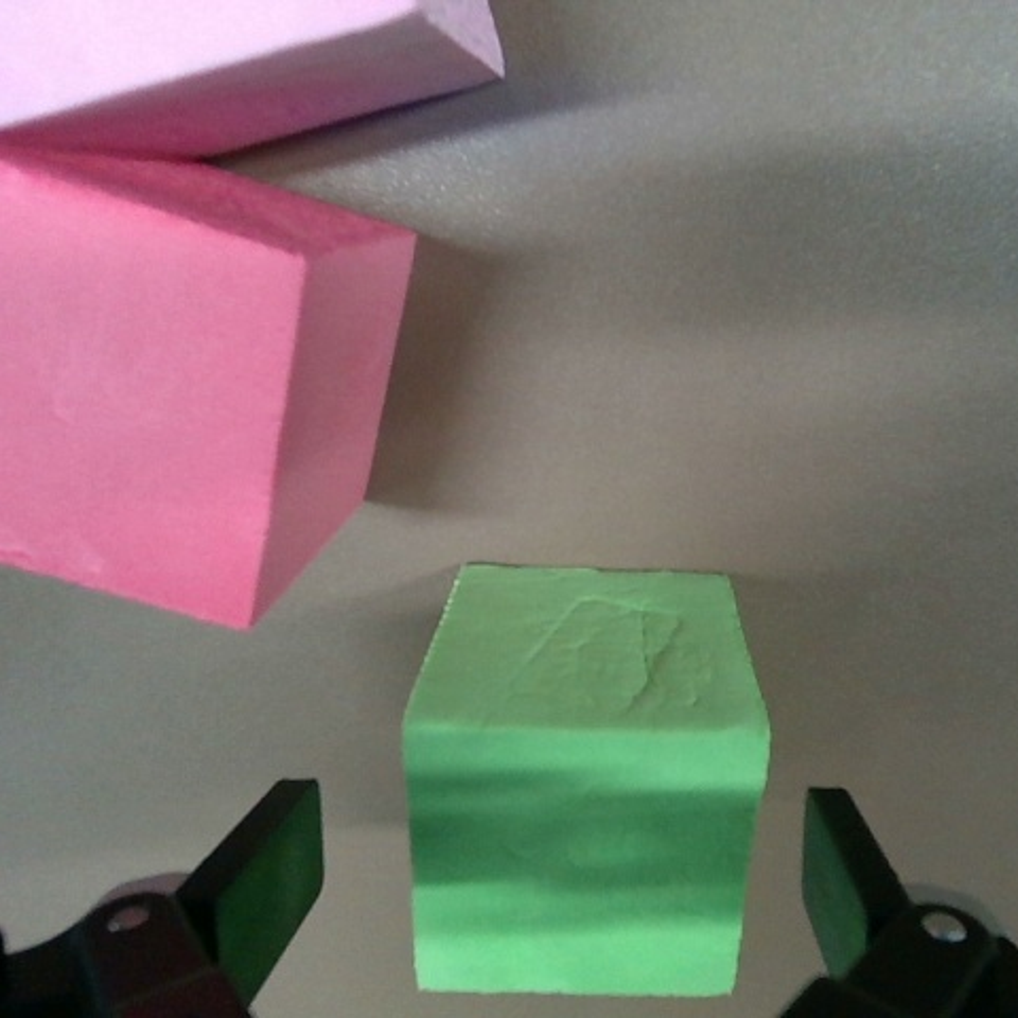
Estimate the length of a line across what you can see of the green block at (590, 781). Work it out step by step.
Actual size ≈ 5.8 cm
Endpoints: (406, 777), (765, 785)
Size in pixels = √((765 − 406)² + (785 − 777)²) = 359 px
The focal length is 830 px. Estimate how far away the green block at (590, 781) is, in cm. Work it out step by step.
Depth = focal length × actual size ÷ size in pixels = 830 × 5.8 ÷ 359 = 13.4 cm
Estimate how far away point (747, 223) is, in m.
0.160
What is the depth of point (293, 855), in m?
0.138
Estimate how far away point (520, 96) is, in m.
0.152
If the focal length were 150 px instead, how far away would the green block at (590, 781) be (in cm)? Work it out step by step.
Depth = focal length × actual size ÷ size in pixels = 150 × 5.8 ÷ 359 = 2.4 cm
